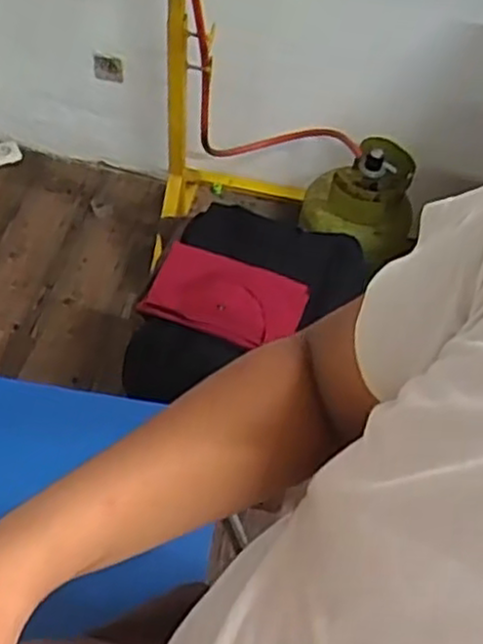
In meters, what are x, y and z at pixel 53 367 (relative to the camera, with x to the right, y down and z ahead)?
(-0.472, 0.113, 1.834)

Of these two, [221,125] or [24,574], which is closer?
[24,574]

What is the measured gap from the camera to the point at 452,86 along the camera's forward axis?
1.660 m

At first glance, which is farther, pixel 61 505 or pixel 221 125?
pixel 221 125

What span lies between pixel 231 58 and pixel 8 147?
89.9cm

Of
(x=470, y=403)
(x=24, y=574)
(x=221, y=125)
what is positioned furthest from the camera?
(x=221, y=125)

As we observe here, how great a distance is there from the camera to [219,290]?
3.990 feet

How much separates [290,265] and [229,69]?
485 millimetres

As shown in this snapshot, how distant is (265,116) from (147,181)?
0.557 metres

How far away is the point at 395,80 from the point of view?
1633mm

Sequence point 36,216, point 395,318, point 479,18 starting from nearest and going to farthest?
point 395,318 < point 479,18 < point 36,216

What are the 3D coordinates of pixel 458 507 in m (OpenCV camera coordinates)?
(0.079, 0.067, 0.271)

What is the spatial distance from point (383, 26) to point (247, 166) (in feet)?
1.893

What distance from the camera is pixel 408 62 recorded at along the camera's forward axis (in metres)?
1.588

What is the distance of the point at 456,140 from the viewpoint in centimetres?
175.9

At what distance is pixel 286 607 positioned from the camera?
0.370 meters

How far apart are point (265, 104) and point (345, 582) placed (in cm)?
146.7

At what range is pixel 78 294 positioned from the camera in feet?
6.108

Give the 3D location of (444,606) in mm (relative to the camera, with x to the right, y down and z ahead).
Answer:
(72, 101, 267)

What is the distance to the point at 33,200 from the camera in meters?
2.059

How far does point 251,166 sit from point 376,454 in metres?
1.683

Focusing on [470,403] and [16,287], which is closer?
[470,403]

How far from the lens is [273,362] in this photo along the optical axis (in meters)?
0.473
